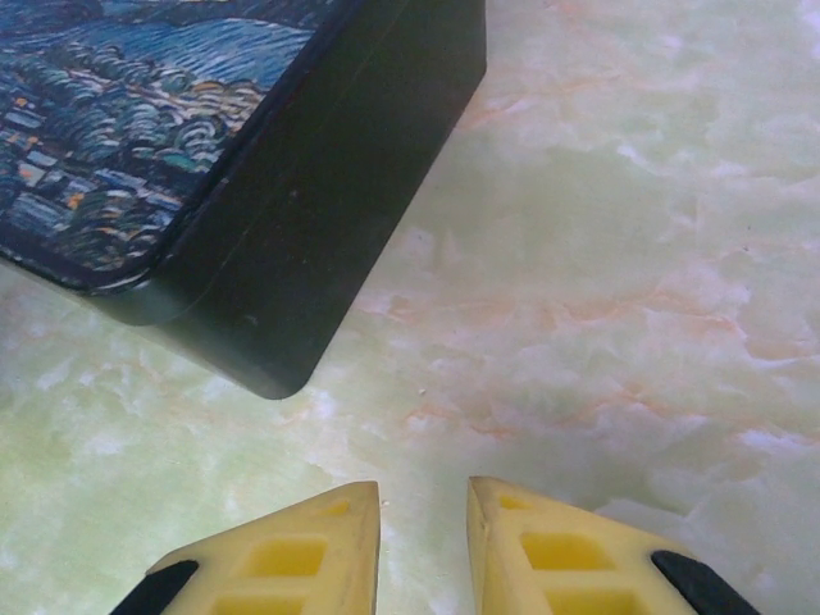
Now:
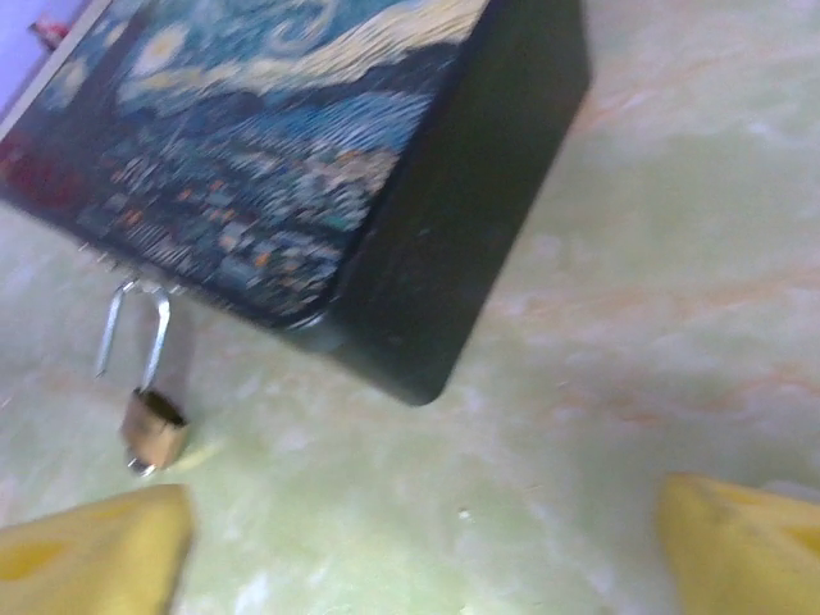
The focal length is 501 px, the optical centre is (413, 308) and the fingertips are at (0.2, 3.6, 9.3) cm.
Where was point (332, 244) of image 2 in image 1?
[172, 189]
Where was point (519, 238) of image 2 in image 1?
[395, 228]
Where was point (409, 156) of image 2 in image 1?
[280, 95]
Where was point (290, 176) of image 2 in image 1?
[125, 102]
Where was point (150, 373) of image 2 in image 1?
out of view
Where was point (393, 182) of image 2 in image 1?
[256, 125]
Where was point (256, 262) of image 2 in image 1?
[68, 202]
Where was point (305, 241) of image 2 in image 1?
[137, 183]
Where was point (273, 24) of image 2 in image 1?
out of view
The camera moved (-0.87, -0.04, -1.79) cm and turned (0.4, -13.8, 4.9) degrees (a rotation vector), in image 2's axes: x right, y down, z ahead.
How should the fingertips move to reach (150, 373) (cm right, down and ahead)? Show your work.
Match in image 1: out of view, so can't triangulate
Estimated depth ≈ 24.5 cm
Right of the camera = (x − centre x) × depth / focal length = (150 − 413) × 24.5 / 501 = -12.9 cm
Down from the camera = (y − centre y) × depth / focal length = (373 − 308) × 24.5 / 501 = 3.2 cm
Offset = (right, down, depth) − fingertips = (-12.9, 3.2, 24.5) − (0.2, 3.6, 9.3) = (-13.1, -0.4, 15.2) cm
Would closing now pinch that exact spot? no
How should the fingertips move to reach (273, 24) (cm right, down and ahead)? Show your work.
Match in image 1: out of view, so can't triangulate
Estimated depth ≈ 18.5 cm
Right of the camera = (x − centre x) × depth / focal length = (273 − 413) × 18.5 / 501 = -5.2 cm
Down from the camera = (y − centre y) × depth / focal length = (24 − 308) × 18.5 / 501 = -10.5 cm
Offset = (right, down, depth) − fingertips = (-5.2, -10.5, 18.5) − (0.2, 3.6, 9.3) = (-5.4, -14.1, 9.2) cm
Would closing now pinch that exact spot? no
